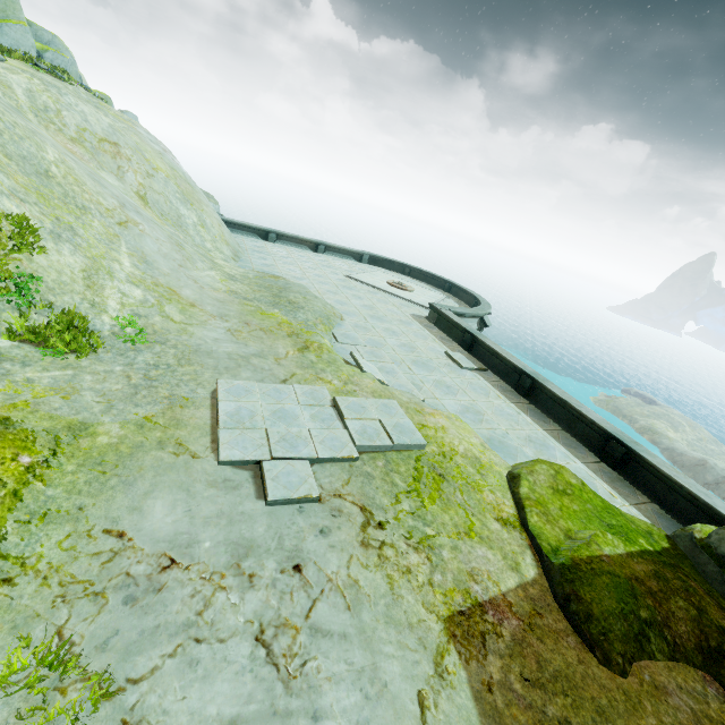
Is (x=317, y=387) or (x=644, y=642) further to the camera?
(x=317, y=387)

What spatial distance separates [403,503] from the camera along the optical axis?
6051 mm

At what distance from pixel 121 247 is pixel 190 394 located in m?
6.14

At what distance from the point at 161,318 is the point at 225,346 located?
1.73 metres

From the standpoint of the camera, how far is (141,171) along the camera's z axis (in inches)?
613

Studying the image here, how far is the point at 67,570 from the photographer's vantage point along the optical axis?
385cm

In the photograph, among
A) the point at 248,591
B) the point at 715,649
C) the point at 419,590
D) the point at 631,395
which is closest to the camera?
the point at 248,591

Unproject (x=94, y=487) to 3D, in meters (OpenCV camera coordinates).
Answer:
(-3.47, 1.62, 4.69)

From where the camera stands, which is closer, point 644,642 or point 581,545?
point 644,642

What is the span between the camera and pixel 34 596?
11.8ft

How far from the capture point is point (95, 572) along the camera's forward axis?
12.9 feet

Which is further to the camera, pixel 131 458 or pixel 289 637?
pixel 131 458

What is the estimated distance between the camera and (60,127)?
1301 cm

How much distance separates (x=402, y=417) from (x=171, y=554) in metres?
5.04

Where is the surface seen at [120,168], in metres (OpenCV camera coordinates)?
(-9.75, -7.83, 14.62)

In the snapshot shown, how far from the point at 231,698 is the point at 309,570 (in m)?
1.45

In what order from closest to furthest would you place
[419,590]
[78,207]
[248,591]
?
[248,591], [419,590], [78,207]

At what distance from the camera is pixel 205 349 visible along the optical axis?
28.3 ft

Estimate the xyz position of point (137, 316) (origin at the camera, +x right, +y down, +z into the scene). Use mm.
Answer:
(-5365, -1095, 8648)

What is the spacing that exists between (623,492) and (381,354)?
26.2 feet

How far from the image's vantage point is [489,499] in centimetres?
677

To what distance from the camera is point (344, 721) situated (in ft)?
11.1

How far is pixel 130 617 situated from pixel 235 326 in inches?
301
